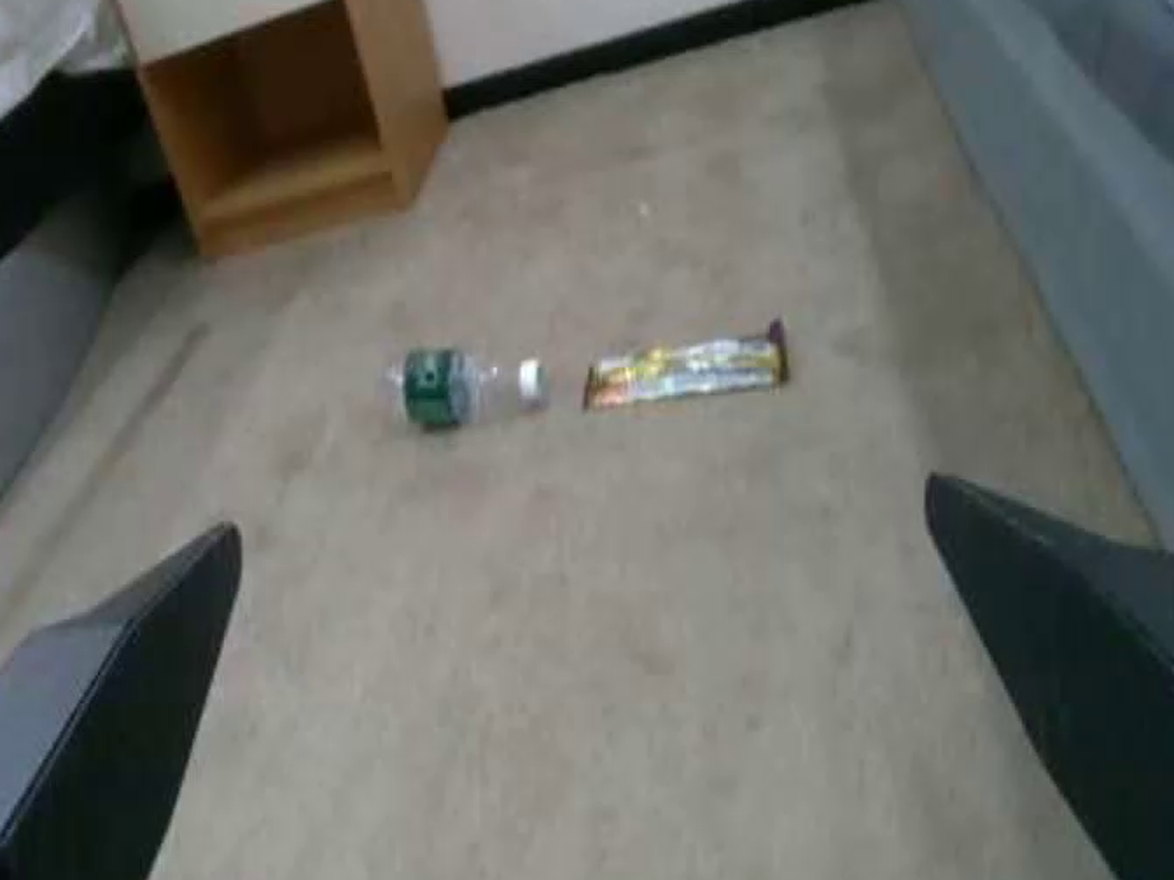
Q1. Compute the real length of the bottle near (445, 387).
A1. 6.5in

